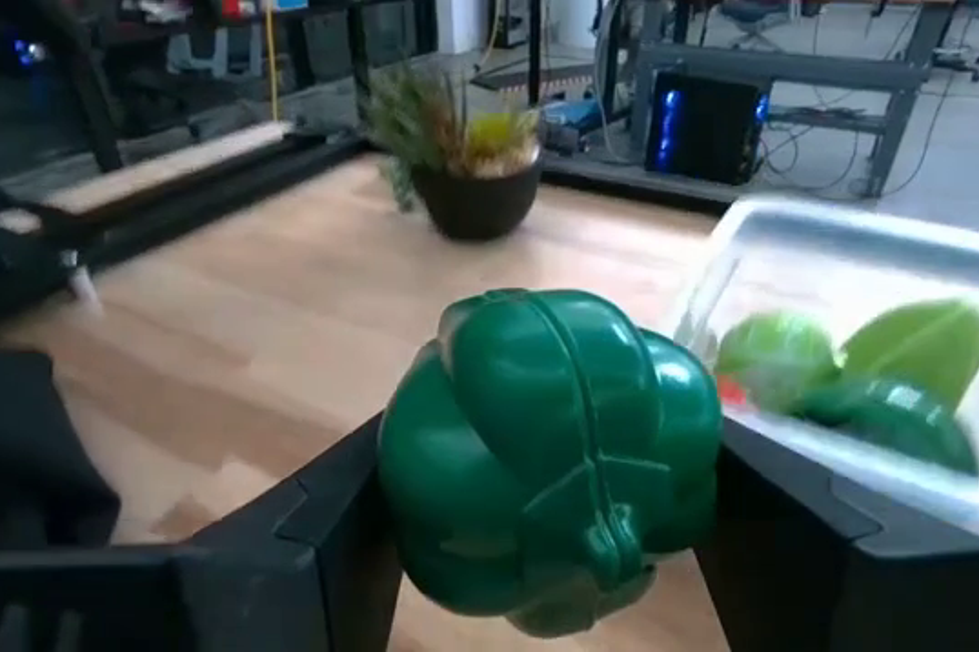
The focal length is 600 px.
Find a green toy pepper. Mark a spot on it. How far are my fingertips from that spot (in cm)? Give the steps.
Where the fingertips would meet: pixel (549, 430), depth ≈ 10.9 cm
Green toy pepper: pixel (554, 414), depth ≈ 6.7 cm
Forward = object depth − fingertip depth = 6.7 − 10.9 = -4.2 cm
Right of the fingertips ≈ -0.4 cm
Down from the fingertips ≈ -0.9 cm
Total distance = √(forward² + right² + down²) = √((-4.2)² + (-0.4)² + (-0.9)²) = 4.3 cm
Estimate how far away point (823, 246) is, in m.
0.282
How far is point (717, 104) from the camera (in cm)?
261.5
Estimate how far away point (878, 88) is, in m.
2.624
